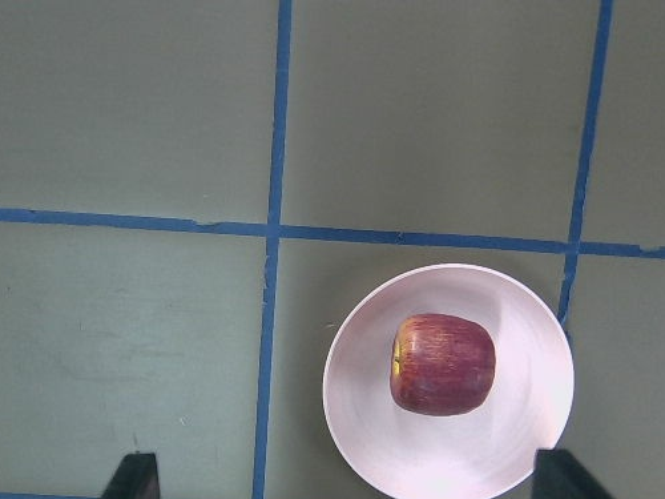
Operator: In a list sorted by decreasing x-coordinate, would an object exactly at the image centre come before or after the small pink bowl at (435, 462)?
Robot: after
Operator: If you read the photo like a line of Hebrew text, does the apple come after or before the middle?
Robot: before
Operator: Turn this photo upside down. Is the gripper then to the left or right of the apple?
Robot: right
